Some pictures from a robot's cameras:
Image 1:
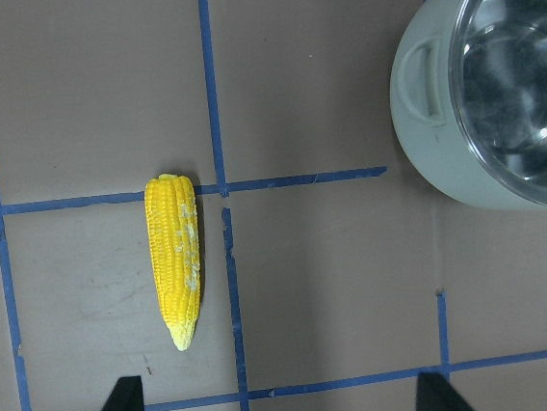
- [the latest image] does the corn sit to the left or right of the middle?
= left
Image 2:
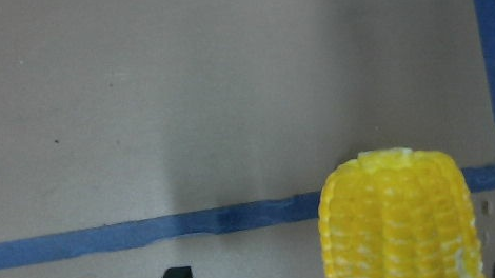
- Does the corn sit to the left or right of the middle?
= right
